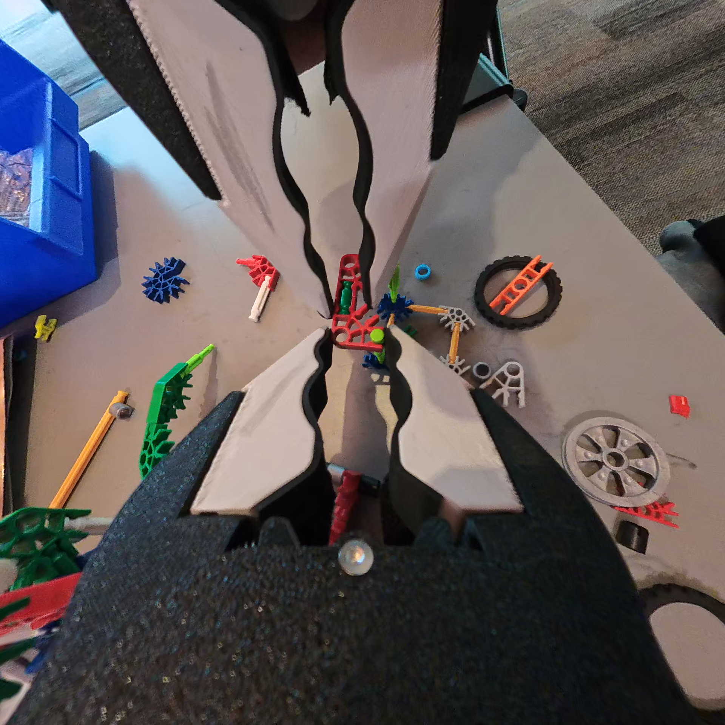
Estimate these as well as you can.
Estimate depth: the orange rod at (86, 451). It's roughly 19.8 centimeters from the lens.
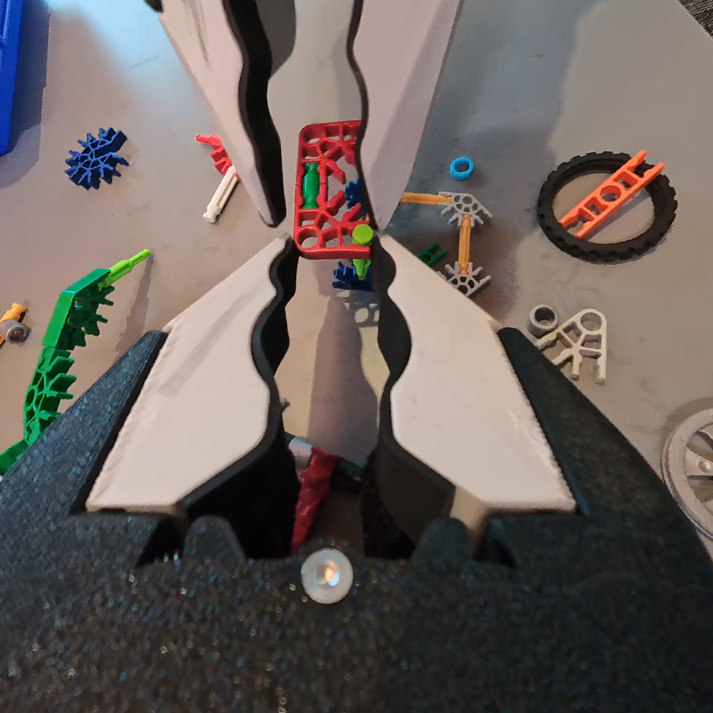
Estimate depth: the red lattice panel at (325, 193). It's roughly 13.5 centimeters from the lens.
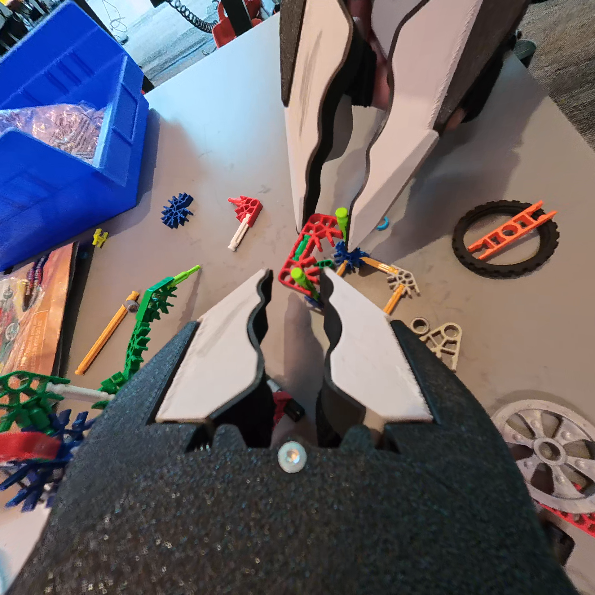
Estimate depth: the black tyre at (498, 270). It's roughly 12.8 centimeters from the lens.
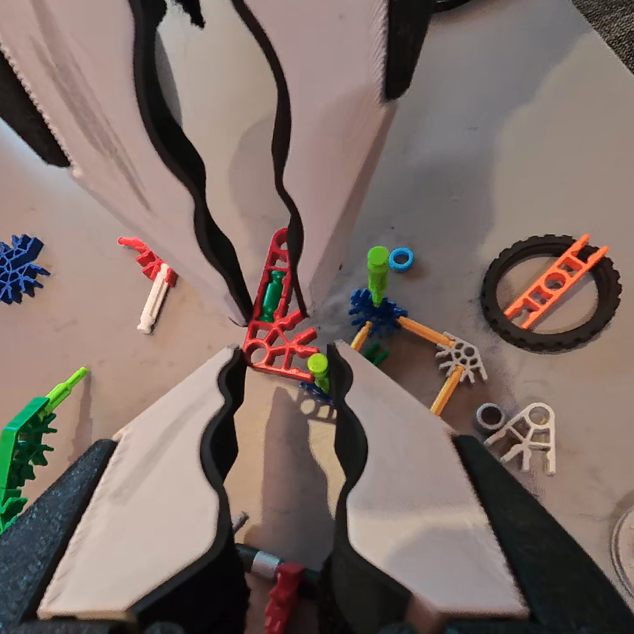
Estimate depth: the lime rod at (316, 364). It's roughly 13.2 centimeters from the lens.
